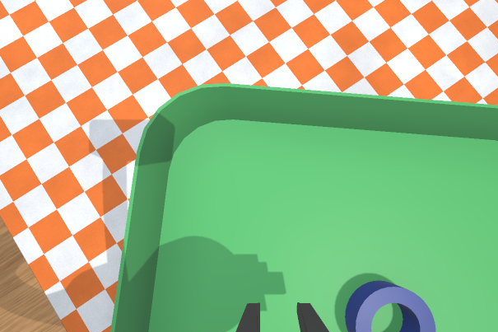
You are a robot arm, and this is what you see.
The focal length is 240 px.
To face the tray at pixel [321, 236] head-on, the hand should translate 3.6 centimeters to the right and 1.1 centimeters up.
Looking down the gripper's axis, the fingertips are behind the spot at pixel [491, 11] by 14.6 centimeters.
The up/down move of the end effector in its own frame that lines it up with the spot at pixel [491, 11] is 18.5 centimeters up.
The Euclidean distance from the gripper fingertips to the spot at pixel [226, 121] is 13.9 centimeters.
